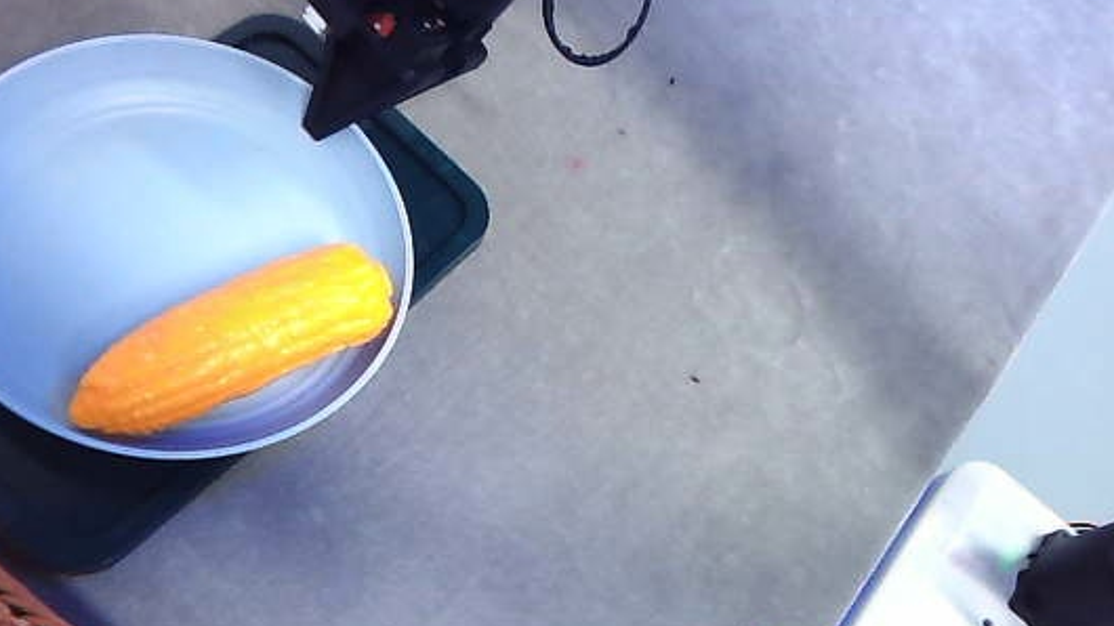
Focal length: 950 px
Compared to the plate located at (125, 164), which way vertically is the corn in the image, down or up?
down
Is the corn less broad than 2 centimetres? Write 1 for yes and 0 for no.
0
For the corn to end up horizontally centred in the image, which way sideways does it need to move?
right
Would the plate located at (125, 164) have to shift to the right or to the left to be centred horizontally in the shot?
right
